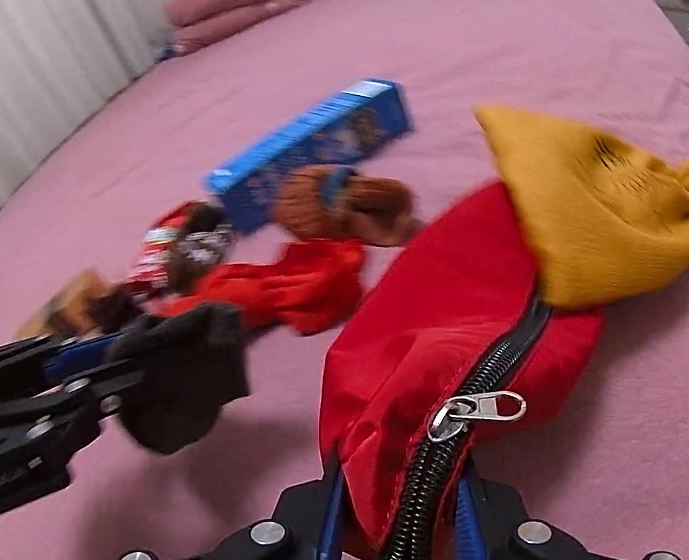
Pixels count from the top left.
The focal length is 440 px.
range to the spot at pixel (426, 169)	0.320 metres
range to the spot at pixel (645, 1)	0.541 metres
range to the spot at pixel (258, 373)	0.237 metres
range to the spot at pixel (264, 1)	1.403 metres
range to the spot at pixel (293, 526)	0.076 metres
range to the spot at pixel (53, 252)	0.562 metres
